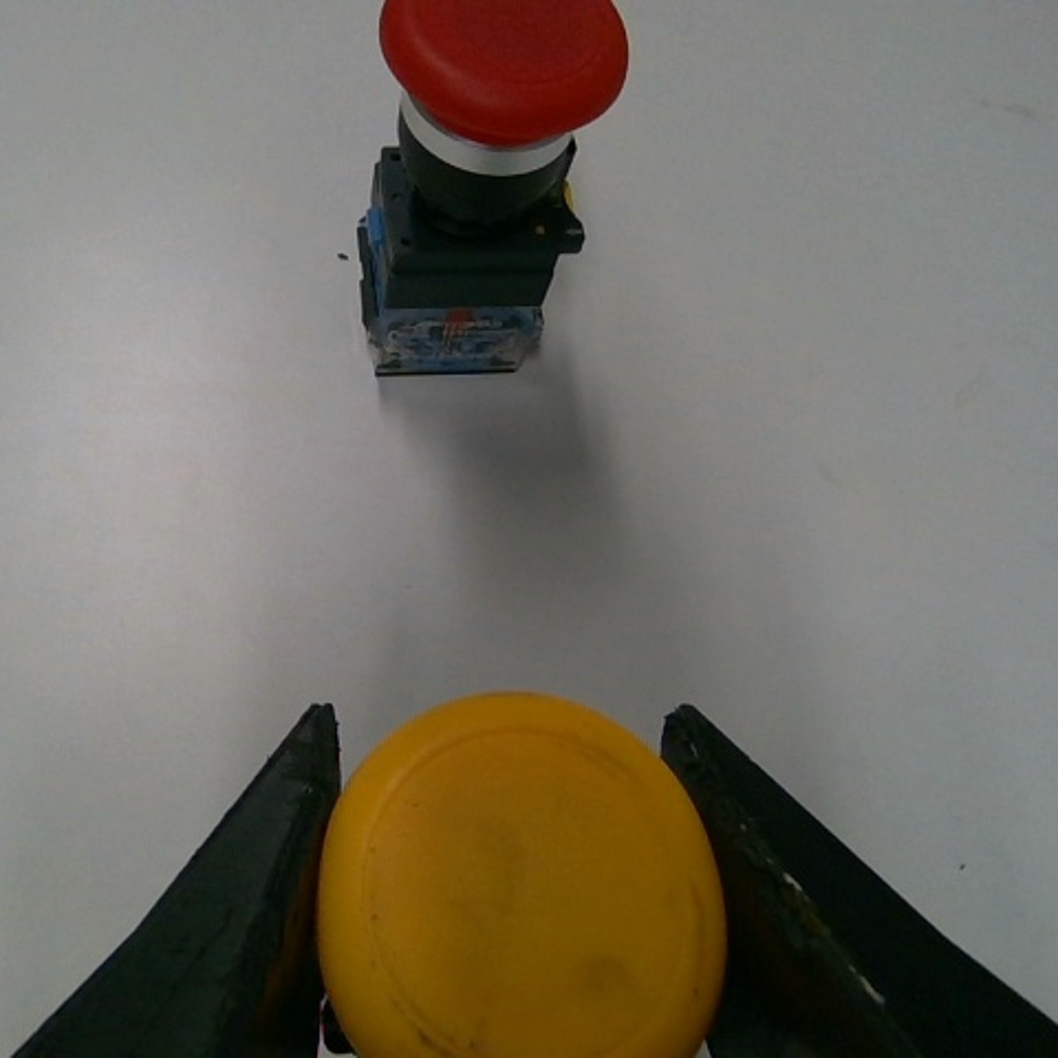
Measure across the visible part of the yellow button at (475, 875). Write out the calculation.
True span ≈ 3.4 cm
Opposite edges: (322, 875), (715, 875)
Apparent span = 715 - 322 = 393 px
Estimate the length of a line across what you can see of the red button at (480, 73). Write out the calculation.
True span ≈ 3.4 cm
Opposite edges: (395, 73), (624, 73)
Apparent span = 624 - 395 = 229 px
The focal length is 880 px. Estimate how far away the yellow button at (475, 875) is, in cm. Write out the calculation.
Depth = focal length · true span / apparent span = 880 · 3.4 / 393 = 7.6 cm
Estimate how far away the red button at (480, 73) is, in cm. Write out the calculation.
Depth = focal length · true span / apparent span = 880 · 3.4 / 229 = 13.1 cm
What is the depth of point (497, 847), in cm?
7.6
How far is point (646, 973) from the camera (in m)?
0.072
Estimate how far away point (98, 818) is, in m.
0.153
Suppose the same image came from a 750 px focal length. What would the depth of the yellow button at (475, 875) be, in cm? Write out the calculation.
Depth = focal length · true span / apparent span = 750 · 3.4 / 393 = 6.5 cm
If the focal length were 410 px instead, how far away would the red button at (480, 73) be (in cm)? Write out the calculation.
Depth = focal length · true span / apparent span = 410 · 3.4 / 229 = 6.1 cm
